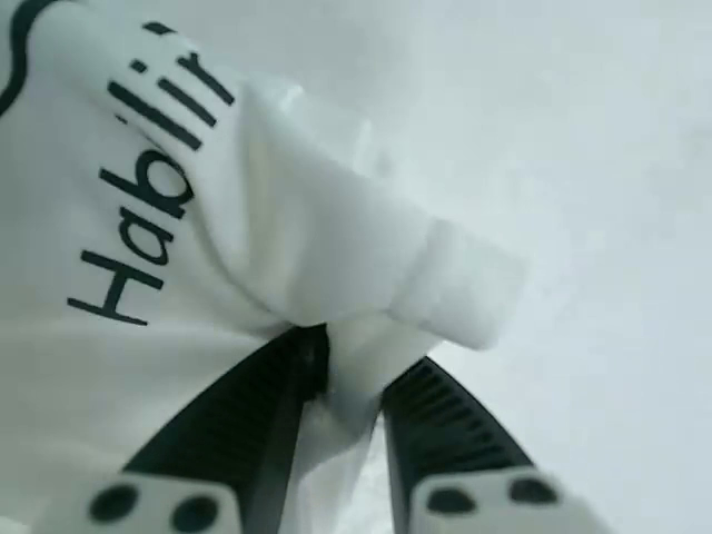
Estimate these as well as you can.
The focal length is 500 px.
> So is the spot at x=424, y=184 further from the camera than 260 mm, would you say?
No.
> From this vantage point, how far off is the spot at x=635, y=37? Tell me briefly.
I'd estimate 131 mm.
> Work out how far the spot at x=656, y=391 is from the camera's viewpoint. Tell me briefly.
Maybe 158 mm.
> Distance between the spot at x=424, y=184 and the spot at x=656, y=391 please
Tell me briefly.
Just about 99 mm.
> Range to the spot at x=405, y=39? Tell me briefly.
Somewhere near 128 mm.
